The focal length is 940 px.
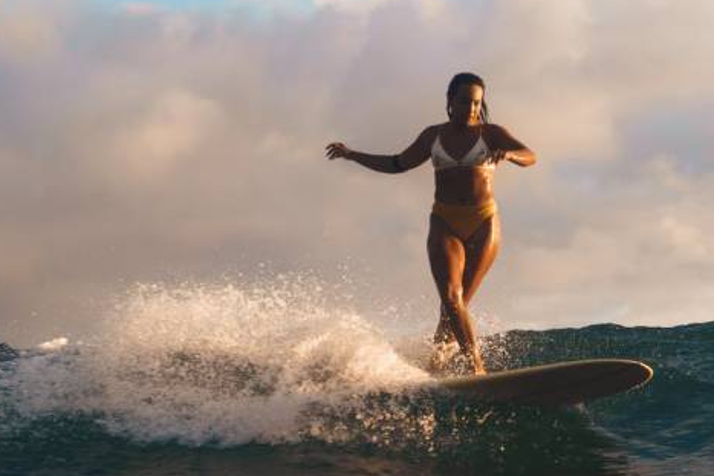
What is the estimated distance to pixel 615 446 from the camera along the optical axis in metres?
7.98

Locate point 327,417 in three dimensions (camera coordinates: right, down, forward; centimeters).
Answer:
(-25, 154, 808)

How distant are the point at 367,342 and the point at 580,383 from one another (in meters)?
2.15

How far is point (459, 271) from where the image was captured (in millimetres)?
8467

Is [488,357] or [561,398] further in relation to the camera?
[488,357]

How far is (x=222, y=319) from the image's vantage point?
34.1 feet

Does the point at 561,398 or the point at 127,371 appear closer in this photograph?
the point at 561,398

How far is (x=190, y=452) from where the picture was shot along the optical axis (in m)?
7.78

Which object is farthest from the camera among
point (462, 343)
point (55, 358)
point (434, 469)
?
point (55, 358)

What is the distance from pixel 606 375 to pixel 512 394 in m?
0.81

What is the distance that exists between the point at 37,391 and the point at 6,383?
1.25 metres

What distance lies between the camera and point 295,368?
8654 mm

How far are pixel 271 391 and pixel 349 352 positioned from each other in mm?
791

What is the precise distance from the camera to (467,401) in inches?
308

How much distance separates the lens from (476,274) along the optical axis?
8.66 meters

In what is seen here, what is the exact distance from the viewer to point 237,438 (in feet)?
26.2

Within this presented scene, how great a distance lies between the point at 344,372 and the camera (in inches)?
332

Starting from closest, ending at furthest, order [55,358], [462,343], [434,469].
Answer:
1. [434,469]
2. [462,343]
3. [55,358]

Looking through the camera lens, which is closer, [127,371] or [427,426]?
[427,426]

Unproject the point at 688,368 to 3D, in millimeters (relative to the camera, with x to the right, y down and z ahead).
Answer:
(4029, 1578, 11178)

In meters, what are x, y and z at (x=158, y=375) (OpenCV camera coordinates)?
(-1.94, 1.35, 9.24)

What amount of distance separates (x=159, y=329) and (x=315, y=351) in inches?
87.7

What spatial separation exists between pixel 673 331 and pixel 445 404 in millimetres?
9317
